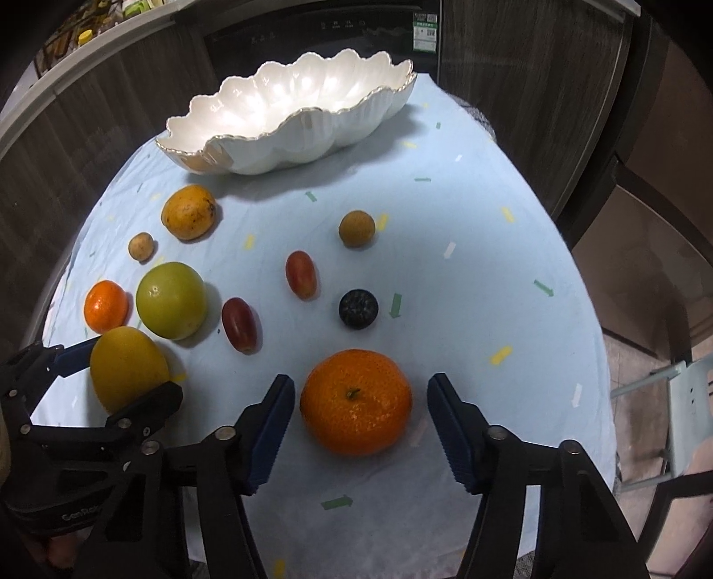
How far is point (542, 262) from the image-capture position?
156 mm

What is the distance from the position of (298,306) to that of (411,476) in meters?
0.111

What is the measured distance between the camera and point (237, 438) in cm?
7.2

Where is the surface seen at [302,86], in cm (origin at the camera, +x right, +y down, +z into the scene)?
(-8.2, -31.0, 28.9)

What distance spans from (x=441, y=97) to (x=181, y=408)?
42.7 cm

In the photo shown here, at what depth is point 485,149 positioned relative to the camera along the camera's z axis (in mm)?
216

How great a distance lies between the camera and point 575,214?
0.428 metres

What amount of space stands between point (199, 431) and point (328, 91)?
0.399m

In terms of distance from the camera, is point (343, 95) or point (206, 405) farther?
point (343, 95)

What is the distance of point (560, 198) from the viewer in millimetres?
467

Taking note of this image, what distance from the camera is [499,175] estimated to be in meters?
0.197

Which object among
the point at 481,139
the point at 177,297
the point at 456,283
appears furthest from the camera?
the point at 481,139

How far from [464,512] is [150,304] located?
0.648ft

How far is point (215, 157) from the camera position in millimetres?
168

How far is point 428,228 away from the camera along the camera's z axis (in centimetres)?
17.7

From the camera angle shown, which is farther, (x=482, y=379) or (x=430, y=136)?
(x=430, y=136)

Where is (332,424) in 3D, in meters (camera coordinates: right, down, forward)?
(-0.011, 0.044, 0.097)
